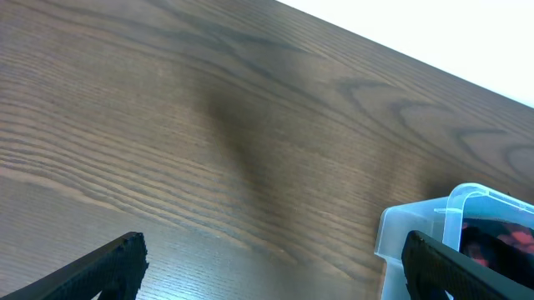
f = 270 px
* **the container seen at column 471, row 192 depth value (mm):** 243
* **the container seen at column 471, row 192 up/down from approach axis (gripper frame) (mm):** 69 down
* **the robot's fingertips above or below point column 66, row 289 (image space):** above
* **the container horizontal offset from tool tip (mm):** 184 to the right
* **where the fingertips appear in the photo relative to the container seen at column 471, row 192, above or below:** below
